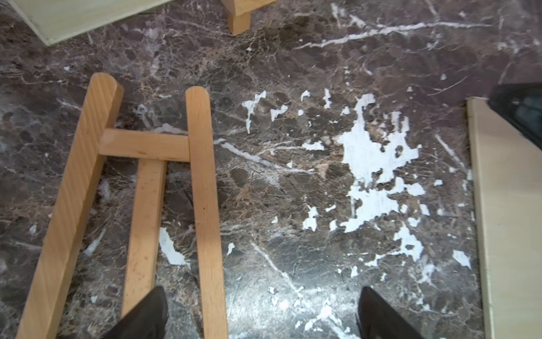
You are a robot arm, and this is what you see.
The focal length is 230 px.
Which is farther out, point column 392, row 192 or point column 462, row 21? Point column 462, row 21
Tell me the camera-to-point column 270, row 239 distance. 0.214 m
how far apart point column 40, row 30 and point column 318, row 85 0.219 m
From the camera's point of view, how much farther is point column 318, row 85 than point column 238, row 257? 0.036 m
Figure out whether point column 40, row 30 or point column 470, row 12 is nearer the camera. Point column 40, row 30
